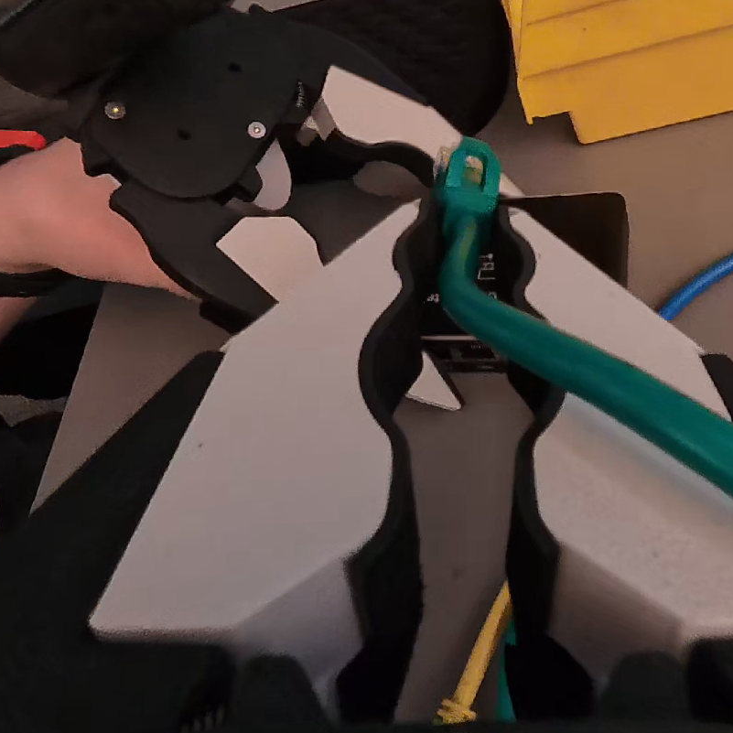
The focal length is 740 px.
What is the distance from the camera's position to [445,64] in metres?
0.34

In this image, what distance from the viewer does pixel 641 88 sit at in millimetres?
269

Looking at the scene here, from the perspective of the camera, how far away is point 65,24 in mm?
188

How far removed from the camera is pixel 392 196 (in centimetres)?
33.4

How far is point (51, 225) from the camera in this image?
296 mm

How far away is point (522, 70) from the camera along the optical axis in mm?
260

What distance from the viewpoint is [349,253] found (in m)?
0.12
